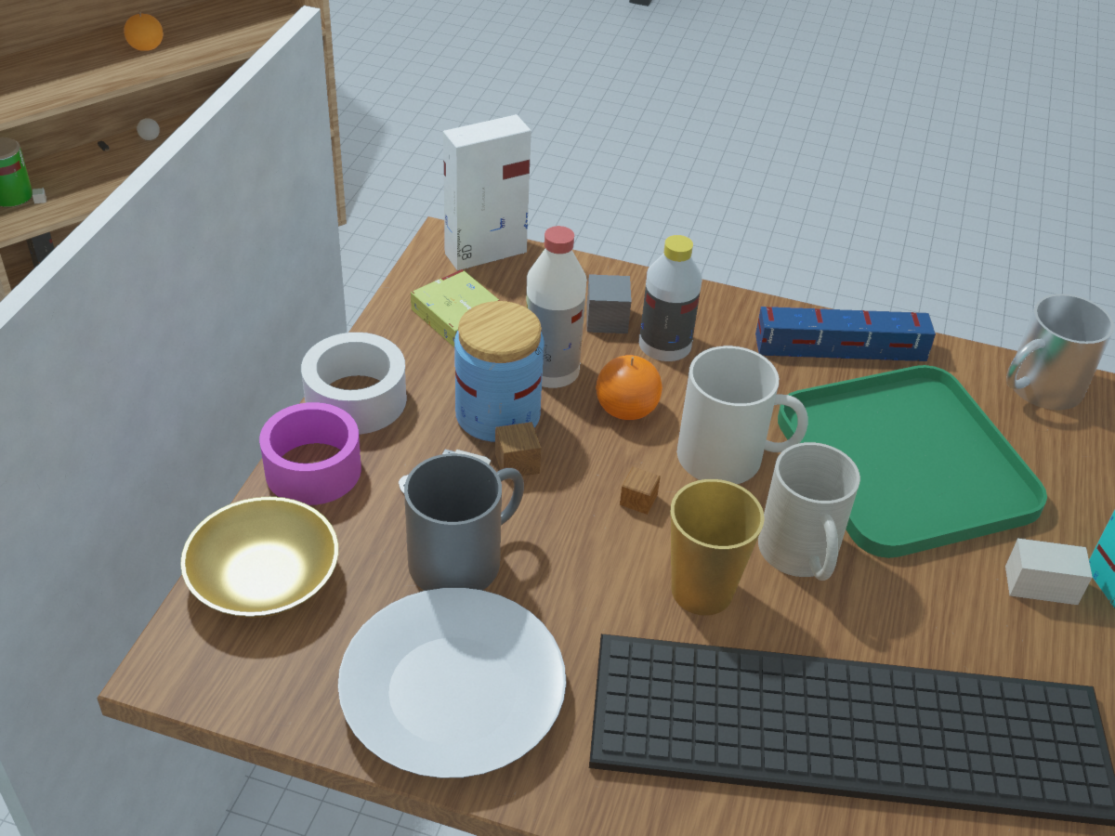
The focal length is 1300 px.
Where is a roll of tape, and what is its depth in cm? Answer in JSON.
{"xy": [352, 362], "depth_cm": 139.2}
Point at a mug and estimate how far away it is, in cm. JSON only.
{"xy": [727, 426], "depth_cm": 125.6}
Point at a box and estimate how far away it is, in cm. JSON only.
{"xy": [448, 302], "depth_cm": 146.1}
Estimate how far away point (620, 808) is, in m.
1.048
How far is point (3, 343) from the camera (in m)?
1.073
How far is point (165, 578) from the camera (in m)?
1.465
